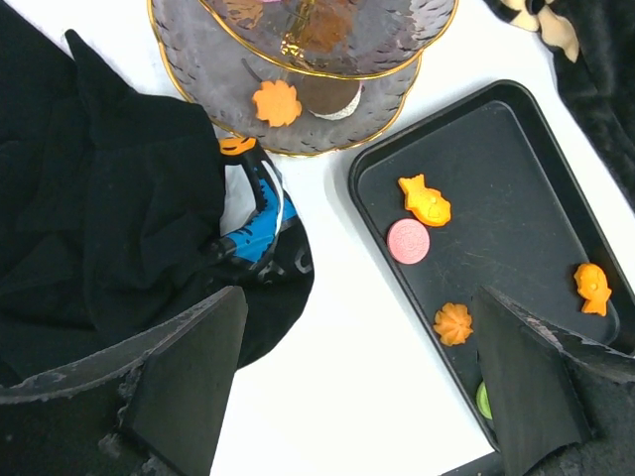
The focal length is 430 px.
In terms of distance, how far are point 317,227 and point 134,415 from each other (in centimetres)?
33.0

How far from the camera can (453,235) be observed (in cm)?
43.3

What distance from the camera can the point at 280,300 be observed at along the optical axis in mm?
355

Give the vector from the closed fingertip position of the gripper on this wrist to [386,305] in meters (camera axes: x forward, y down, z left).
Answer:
(0.263, 0.047, -0.053)

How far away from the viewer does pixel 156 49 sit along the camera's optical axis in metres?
0.39

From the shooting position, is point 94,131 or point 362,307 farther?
point 362,307

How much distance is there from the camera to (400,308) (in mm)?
414

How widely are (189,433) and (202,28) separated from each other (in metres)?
0.37

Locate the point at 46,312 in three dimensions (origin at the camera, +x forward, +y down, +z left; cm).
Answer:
(31.0, 5.1, 18.3)

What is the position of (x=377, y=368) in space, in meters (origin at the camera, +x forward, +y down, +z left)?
(0.404, 0.124, -0.058)

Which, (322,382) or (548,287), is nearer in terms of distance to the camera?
(322,382)

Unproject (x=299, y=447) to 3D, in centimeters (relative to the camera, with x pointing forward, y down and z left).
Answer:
(38.3, 18.7, 1.6)

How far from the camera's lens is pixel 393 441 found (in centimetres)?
40.1

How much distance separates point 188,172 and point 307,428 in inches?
9.64

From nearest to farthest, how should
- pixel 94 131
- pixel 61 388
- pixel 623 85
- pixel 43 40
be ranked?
pixel 61 388
pixel 94 131
pixel 43 40
pixel 623 85

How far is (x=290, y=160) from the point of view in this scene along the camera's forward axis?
0.41 meters

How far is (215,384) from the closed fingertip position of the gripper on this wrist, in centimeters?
5.5

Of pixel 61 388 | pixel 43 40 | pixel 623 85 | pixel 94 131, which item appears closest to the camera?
pixel 61 388

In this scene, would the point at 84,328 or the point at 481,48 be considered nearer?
the point at 84,328

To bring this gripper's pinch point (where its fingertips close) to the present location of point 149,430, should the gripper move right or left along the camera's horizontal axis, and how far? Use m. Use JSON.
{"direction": "left", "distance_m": 0.046}

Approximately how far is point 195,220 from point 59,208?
0.320ft

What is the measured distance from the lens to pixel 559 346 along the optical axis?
0.08 meters

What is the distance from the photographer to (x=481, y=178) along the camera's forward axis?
1.464 ft

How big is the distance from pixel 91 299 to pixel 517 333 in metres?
0.28

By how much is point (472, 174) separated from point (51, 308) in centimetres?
38.9

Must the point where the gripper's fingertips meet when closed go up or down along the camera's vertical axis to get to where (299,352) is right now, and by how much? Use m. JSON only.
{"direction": "down", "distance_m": 0.084}

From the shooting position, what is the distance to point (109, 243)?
0.30 metres
